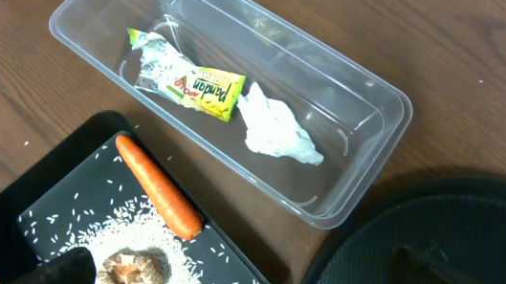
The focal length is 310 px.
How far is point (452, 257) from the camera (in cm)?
30.5
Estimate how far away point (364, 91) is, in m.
0.28
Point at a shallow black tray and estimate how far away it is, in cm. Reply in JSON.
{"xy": [8, 253], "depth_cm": 32.3}
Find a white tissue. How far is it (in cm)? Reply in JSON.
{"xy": [278, 138], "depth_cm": 31.6}
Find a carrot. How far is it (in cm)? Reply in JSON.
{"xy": [178, 213], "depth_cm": 31.1}
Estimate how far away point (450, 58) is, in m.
0.36
